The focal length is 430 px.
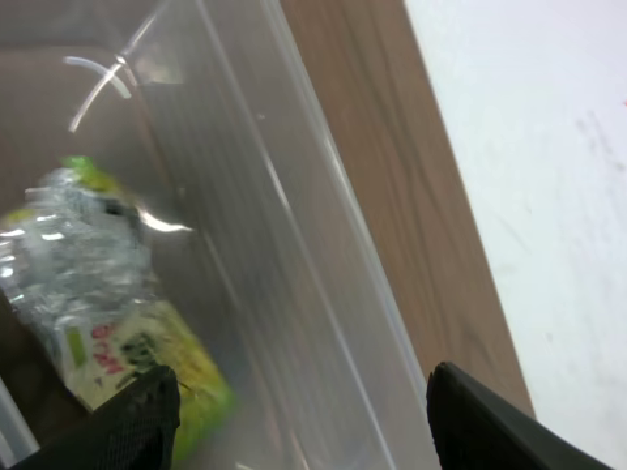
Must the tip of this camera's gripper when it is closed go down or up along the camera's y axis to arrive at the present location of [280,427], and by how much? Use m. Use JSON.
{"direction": "down", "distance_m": 0.081}

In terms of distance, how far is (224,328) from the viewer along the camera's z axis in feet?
0.771

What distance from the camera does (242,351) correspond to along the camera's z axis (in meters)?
0.241

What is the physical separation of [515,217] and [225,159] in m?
0.344

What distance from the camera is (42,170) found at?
18.1 cm

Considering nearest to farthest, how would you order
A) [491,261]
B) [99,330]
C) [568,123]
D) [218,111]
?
1. [99,330]
2. [218,111]
3. [568,123]
4. [491,261]

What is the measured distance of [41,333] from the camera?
0.529 ft

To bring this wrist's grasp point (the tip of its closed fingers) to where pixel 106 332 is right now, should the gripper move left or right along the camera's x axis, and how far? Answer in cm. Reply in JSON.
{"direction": "left", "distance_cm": 8.6}

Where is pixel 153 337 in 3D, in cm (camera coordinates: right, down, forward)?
(-7.4, 4.7, 19.3)

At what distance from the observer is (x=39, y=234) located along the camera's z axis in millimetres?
163

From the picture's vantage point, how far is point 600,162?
40.0 centimetres

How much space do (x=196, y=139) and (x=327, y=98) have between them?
0.132m

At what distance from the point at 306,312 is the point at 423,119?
0.876ft

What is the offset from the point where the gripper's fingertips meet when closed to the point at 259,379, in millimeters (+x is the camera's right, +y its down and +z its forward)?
(-29, 50, 151)

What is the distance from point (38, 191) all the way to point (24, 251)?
0.081ft

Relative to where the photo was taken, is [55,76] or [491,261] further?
[491,261]

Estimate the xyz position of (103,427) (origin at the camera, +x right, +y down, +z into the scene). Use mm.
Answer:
(-32, 30, 64)

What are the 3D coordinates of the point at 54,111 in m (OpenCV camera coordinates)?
(-0.118, -0.056, 0.188)

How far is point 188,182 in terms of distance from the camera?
9.19 inches

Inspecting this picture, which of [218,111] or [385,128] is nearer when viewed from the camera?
[218,111]

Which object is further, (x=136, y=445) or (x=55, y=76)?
(x=55, y=76)

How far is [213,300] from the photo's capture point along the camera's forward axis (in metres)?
0.233

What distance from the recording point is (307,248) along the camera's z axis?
0.280 metres

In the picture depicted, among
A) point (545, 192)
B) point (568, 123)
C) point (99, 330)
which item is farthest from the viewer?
point (545, 192)

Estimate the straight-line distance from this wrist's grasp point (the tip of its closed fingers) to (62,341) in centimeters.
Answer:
11.8

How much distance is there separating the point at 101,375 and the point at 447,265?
0.341 metres

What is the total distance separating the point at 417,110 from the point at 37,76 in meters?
0.347
